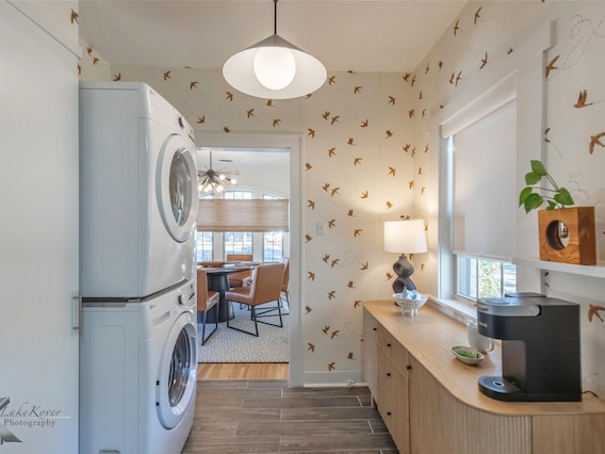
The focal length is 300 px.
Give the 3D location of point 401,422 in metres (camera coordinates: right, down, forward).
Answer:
(0.50, 1.00, 1.54)

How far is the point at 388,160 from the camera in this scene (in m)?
2.58

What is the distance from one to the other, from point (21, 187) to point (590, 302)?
1.93m

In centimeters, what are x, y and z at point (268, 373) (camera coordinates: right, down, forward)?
(-31, 133, 274)

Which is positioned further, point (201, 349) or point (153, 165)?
point (201, 349)

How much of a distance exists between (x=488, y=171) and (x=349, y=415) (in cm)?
183

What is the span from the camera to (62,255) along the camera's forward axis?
1121mm

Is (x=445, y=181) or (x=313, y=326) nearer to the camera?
(x=445, y=181)

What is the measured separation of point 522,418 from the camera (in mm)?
921

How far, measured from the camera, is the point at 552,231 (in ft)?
3.55

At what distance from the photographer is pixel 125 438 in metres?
1.26

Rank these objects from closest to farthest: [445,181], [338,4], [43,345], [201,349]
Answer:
[43,345] → [338,4] → [445,181] → [201,349]

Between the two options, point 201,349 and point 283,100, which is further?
point 201,349

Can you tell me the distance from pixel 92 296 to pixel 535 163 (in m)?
1.79

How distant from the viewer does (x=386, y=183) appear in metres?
2.58

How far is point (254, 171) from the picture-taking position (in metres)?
6.27

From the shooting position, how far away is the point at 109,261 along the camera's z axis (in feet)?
4.16

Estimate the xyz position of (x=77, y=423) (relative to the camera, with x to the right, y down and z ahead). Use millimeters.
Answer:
(-925, 806, 1227)

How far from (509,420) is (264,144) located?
2.26m

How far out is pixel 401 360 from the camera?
1.55m

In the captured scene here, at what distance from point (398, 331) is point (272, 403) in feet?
3.98

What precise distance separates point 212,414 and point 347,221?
1.77 m

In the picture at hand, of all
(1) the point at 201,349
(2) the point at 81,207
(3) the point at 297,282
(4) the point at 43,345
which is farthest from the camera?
(1) the point at 201,349
